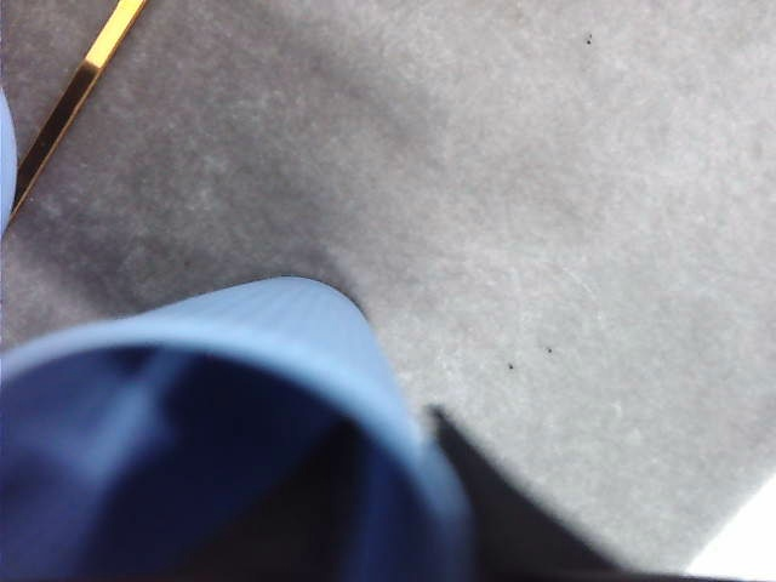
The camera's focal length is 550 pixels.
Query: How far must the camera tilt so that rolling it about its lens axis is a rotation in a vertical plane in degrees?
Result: 79
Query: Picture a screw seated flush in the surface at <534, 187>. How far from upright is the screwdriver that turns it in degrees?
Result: 0
